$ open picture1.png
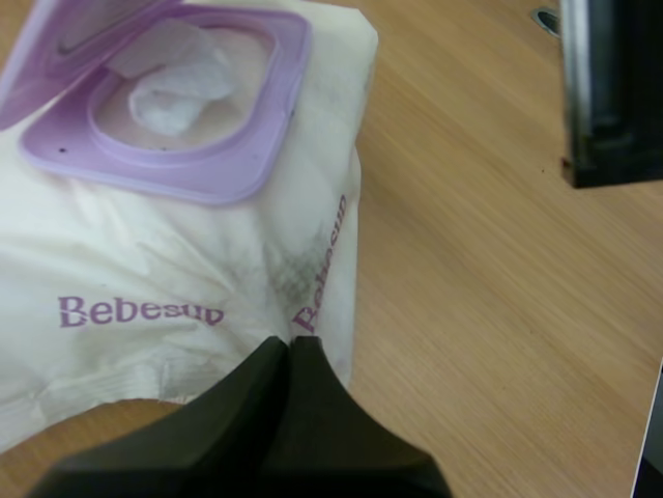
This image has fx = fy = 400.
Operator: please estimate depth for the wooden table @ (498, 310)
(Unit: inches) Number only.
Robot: 8.6
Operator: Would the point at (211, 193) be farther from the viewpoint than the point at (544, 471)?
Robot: no
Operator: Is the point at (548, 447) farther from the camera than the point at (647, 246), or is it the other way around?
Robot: point at (647, 246)
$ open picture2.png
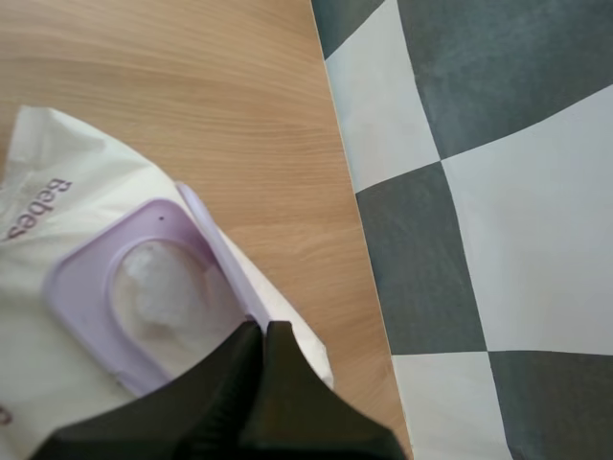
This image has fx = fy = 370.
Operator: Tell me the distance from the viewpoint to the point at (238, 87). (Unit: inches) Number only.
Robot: 10.8
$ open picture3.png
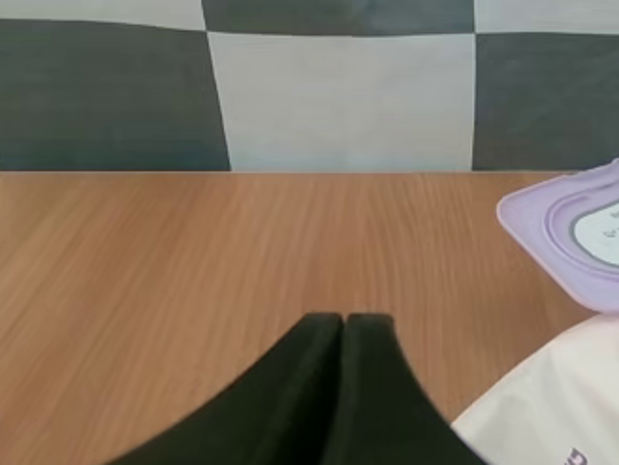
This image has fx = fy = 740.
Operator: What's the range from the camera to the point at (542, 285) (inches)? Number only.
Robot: 14.1
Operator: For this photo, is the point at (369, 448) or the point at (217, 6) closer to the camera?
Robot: point at (369, 448)
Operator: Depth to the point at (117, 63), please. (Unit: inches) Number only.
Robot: 17.5
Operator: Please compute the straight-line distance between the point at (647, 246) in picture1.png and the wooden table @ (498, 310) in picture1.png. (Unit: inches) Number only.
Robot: 6.4
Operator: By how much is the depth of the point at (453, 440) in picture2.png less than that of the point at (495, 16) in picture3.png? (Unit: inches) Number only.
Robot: 3.9
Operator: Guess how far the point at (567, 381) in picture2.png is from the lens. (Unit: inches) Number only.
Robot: 9.0
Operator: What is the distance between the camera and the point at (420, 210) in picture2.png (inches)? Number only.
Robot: 12.0
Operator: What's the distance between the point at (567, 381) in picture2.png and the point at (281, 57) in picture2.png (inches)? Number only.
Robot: 12.3
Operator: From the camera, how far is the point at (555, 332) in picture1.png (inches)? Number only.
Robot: 8.7
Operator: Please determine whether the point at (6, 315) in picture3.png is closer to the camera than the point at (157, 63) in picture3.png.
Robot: yes
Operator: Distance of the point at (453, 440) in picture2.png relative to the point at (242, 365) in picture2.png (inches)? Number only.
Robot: 11.0
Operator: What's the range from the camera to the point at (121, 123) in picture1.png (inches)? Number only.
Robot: 4.5
